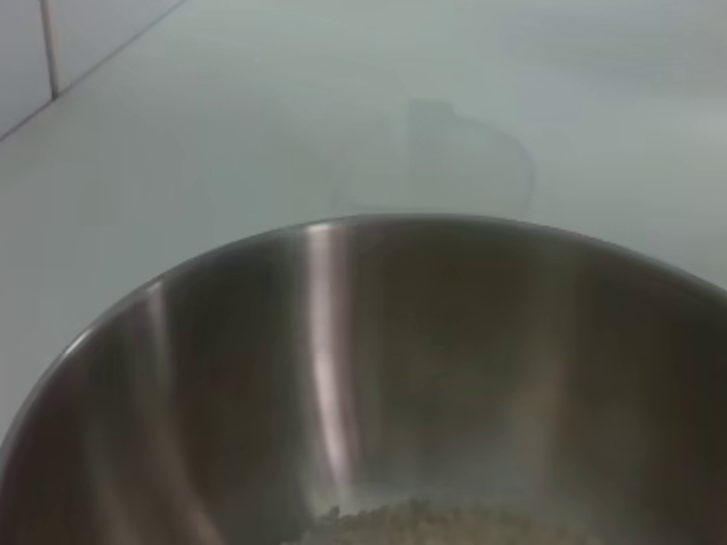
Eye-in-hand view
The translucent grain cup near (x=432, y=150) lies at roughly 562 mm from the camera.
The camera is separated from pixel (x=568, y=488) by 387 mm.
In the depth comparison of pixel (x=646, y=150) and pixel (x=300, y=424), the closer one is pixel (x=300, y=424).
